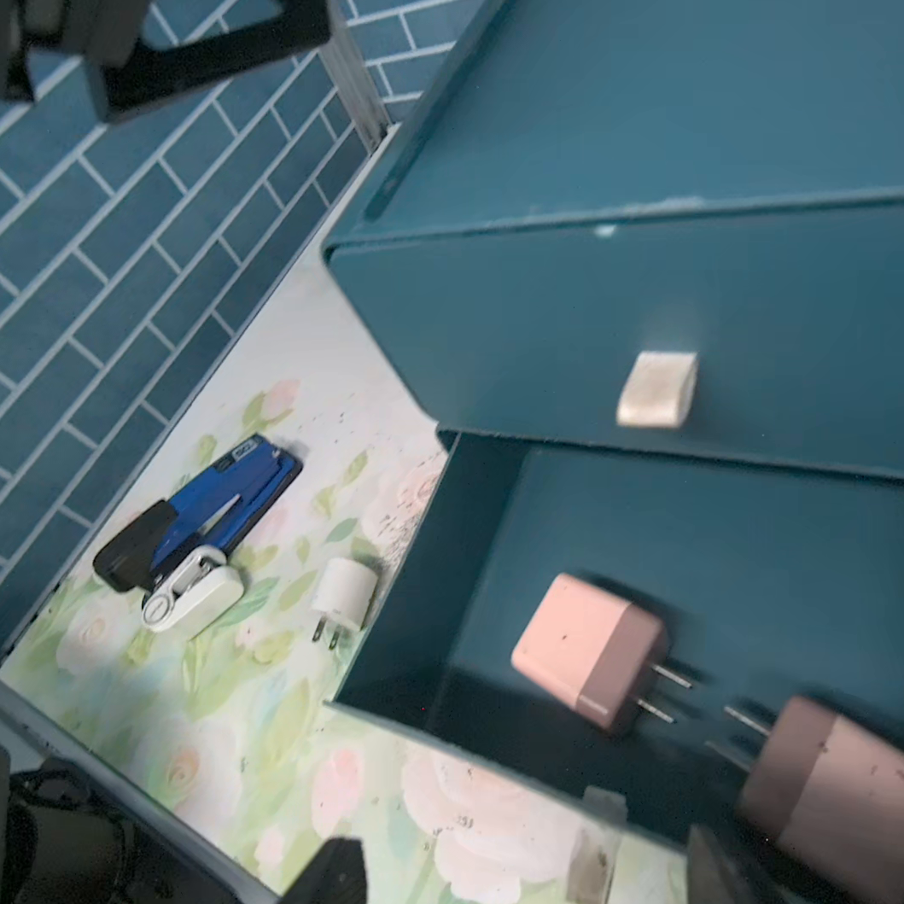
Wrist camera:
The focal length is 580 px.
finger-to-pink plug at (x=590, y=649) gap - 12 cm
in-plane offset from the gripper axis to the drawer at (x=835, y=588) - right by 12 cm, then down by 3 cm
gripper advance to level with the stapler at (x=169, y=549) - 31 cm
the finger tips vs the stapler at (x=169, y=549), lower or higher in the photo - lower
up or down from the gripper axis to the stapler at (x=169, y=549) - down
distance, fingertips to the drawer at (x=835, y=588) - 17 cm
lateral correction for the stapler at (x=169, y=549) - left
